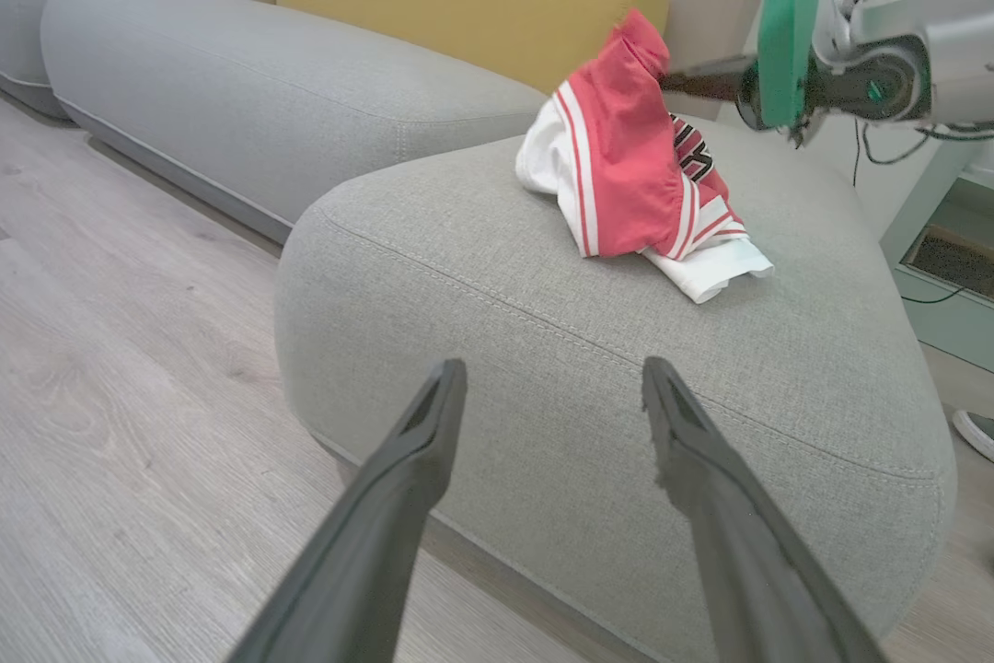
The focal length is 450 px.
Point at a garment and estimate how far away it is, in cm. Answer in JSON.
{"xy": [611, 155], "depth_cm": 32.6}
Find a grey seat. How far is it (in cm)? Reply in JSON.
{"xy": [432, 270], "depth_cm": 32.5}
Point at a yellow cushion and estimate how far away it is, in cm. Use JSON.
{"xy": [529, 40], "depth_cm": 105.0}
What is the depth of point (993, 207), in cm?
113.8
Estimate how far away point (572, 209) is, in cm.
32.8
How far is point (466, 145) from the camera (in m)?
0.718
